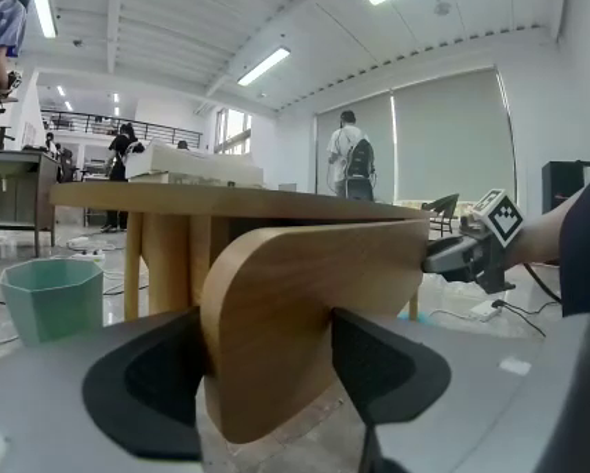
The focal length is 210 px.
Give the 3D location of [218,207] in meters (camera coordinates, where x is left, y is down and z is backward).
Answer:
(0.040, -0.015, -0.103)

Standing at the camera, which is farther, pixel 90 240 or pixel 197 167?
pixel 90 240

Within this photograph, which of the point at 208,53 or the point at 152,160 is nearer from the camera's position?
the point at 152,160

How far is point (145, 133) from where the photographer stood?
6537mm

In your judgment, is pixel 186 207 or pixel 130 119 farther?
pixel 130 119

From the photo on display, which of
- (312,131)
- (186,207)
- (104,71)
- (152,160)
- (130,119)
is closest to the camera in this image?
(186,207)

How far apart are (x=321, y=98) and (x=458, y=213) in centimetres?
335.4

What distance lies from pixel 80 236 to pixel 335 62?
4429 millimetres

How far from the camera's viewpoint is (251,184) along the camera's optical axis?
1.424 ft

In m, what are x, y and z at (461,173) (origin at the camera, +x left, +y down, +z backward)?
(-2.441, -0.839, -2.568)

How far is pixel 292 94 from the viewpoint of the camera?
391.5 cm

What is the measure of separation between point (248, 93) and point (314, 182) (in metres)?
2.474

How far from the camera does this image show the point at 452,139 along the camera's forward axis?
2.564 m

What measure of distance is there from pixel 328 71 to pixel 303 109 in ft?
4.046

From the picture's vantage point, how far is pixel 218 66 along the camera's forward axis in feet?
9.154

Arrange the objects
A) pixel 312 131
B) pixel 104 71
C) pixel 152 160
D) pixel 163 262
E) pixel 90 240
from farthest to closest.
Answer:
pixel 312 131 → pixel 104 71 → pixel 90 240 → pixel 152 160 → pixel 163 262

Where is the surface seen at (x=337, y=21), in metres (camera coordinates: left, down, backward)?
(-0.647, -2.737, -1.867)

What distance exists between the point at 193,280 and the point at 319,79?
4415mm

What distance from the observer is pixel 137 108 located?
236.26 inches

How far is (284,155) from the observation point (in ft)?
15.700

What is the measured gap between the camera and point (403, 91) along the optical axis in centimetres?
289.4

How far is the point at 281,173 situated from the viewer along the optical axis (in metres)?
4.917

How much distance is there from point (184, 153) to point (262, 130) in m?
5.701
